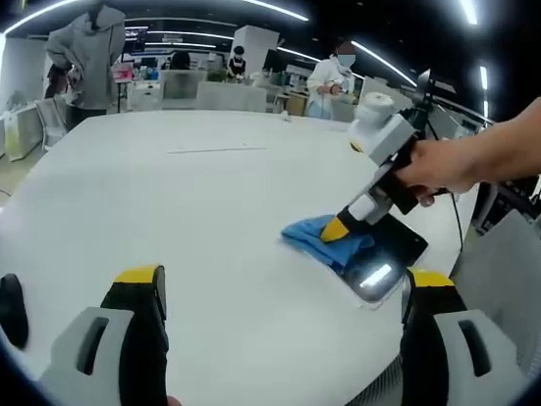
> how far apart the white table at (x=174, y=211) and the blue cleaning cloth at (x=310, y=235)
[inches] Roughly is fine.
10
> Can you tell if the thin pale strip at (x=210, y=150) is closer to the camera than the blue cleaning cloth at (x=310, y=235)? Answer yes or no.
no
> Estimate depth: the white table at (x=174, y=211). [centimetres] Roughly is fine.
35
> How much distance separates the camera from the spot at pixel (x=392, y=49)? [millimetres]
2986
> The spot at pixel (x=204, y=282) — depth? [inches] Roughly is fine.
9
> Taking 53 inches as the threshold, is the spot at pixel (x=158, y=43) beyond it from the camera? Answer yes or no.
yes
